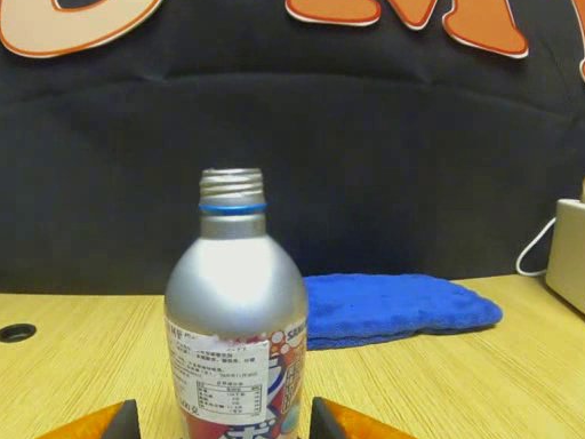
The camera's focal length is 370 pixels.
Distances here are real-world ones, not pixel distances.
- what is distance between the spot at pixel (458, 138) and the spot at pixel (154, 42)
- 0.400 m.
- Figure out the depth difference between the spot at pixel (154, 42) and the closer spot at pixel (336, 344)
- 0.049 m.
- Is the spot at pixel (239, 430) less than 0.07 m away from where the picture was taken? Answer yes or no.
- No.
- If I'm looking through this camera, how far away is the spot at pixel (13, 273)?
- 0.393 m.
